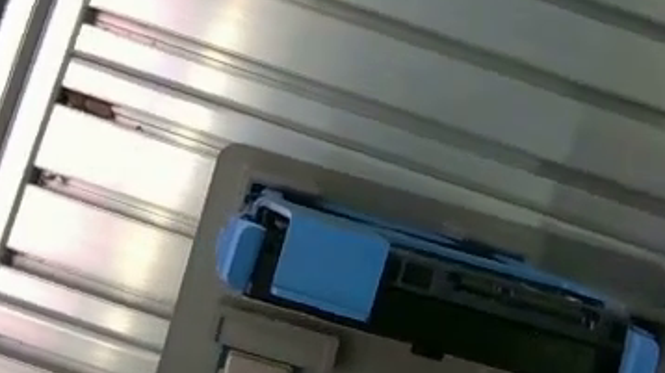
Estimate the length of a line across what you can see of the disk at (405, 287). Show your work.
True size ≈ 11.3 cm
Edges: (224, 234), (658, 361)
Size in the image = √((658 - 224)² + (361 - 234)²) = 452 px
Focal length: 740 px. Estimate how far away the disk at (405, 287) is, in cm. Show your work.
Distance from the camera = focal length · true size / size in the image = 740 · 11.3 / 452 = 18.5 cm
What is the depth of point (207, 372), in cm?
33.2
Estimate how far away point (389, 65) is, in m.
0.349
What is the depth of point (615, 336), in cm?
19.0
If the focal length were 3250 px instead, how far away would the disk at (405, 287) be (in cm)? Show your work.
Distance from the camera = focal length · true size / size in the image = 3250 · 11.3 / 452 = 81.2 cm
